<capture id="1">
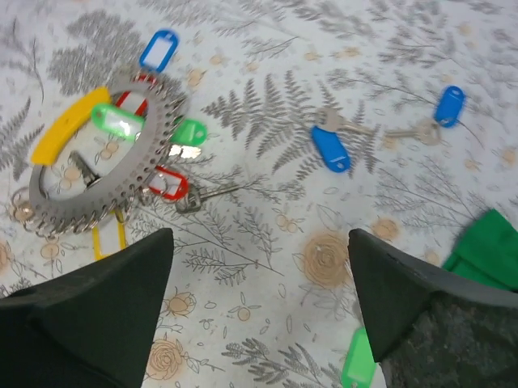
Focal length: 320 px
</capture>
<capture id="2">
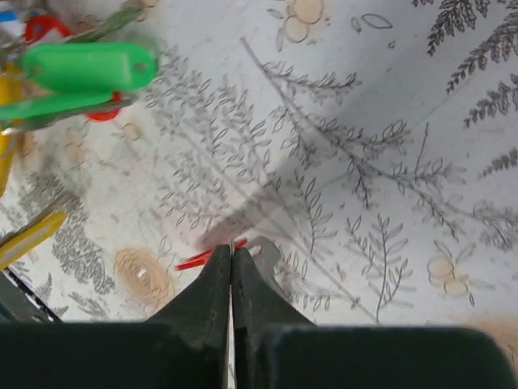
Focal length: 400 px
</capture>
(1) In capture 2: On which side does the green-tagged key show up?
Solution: Left.
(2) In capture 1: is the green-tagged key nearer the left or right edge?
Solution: Right.
